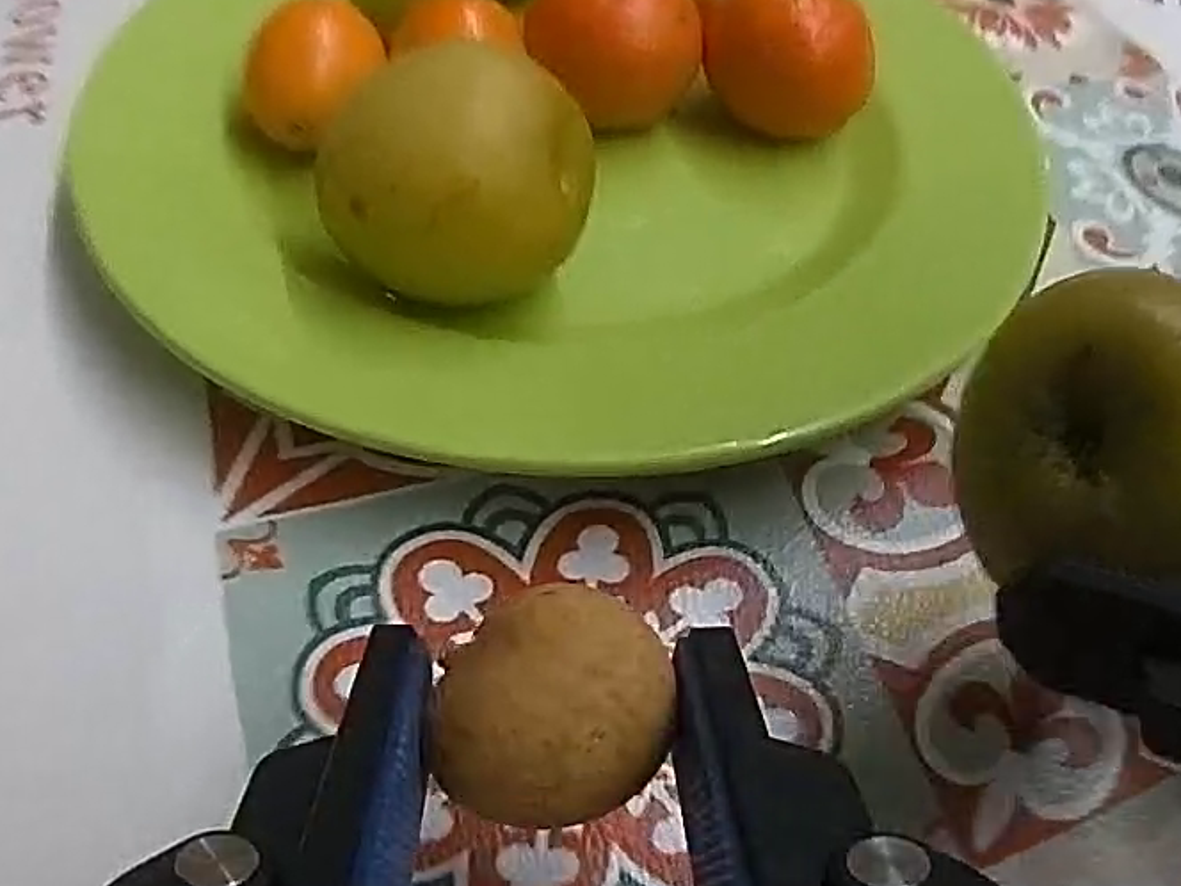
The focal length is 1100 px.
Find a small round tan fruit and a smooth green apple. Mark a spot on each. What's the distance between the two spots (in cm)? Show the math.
Small round tan fruit: at (552, 707), depth: about 10.5 cm
Smooth green apple: at (1124, 433), depth: about 11.5 cm
Gap in the image plane: about 7.2 cm
Depth gap = 11.5 - 10.5 = 1.0 cm
Straight-line distance = sqrt(gap in the image plane^2 + depth gap^2) = sqrt(7.2^2 + 1.0^2) = 7.3 cm
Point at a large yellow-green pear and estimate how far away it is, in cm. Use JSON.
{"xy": [456, 171], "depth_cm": 17.8}
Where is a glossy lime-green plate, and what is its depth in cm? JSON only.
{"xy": [740, 312], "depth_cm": 20.8}
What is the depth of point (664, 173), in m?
0.24
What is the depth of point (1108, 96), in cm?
28.5
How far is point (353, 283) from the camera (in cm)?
20.4
